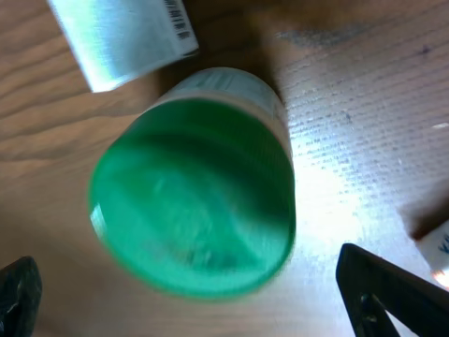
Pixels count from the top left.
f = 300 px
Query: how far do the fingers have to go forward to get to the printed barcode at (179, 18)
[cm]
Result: about 7.1 cm
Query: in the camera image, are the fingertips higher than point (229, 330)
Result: yes
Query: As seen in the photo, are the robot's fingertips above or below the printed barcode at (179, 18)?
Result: below
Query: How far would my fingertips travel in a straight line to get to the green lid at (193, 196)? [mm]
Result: about 28 mm
